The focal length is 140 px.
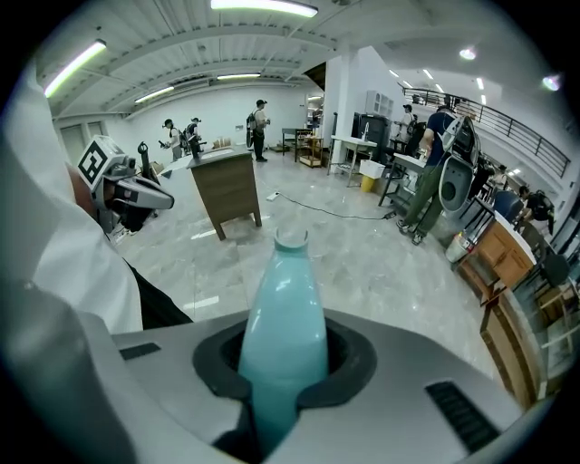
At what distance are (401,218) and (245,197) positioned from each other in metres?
1.97

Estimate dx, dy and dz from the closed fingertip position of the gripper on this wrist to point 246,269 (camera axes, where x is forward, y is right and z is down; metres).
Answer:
(0.959, -0.348, 0.210)

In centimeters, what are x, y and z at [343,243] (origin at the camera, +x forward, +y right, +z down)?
(125.6, 50.5, 5.9)

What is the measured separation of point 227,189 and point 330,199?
1.36 m

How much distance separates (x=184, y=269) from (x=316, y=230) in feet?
4.34

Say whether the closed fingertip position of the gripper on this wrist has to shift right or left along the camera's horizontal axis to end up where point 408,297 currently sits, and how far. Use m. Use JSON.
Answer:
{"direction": "right", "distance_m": 0.935}

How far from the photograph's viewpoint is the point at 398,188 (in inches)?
66.27

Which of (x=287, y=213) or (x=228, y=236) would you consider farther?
(x=287, y=213)

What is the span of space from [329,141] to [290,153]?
5.207ft

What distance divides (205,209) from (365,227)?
82.03 inches

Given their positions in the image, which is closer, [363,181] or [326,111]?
[363,181]

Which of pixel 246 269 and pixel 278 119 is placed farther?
pixel 278 119

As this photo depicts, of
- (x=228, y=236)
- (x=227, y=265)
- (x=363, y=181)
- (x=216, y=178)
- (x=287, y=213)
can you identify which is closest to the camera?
(x=216, y=178)

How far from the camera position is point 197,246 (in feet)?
4.06

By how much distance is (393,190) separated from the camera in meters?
1.76

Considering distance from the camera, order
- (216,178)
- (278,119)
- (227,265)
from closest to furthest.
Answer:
(216,178) < (227,265) < (278,119)

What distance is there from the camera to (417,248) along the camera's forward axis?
1178 mm

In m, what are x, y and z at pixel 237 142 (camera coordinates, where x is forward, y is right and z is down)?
(4.014, -1.792, -3.258)

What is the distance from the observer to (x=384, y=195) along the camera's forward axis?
5.438 feet

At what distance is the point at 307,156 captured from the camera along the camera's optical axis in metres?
3.23

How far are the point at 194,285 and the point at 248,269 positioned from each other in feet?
1.55

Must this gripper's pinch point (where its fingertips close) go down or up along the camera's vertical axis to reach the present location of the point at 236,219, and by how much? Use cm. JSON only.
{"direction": "up", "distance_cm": 25.7}

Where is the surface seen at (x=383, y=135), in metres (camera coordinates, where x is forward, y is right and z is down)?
(1.948, 1.782, -1.935)

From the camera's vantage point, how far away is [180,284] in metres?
0.94

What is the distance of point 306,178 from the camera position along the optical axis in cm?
243.3

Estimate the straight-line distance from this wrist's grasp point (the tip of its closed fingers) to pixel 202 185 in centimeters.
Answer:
111.7

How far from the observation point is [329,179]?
2407 mm
